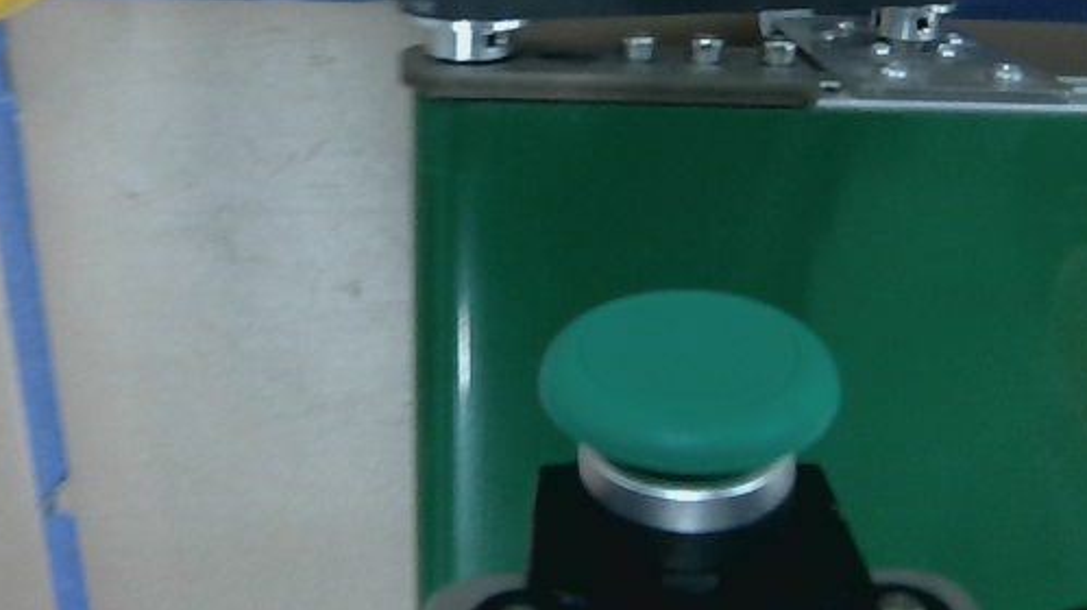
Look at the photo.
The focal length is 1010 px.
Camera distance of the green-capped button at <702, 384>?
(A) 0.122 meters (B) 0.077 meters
A
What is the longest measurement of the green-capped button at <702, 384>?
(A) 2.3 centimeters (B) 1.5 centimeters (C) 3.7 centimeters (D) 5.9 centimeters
C
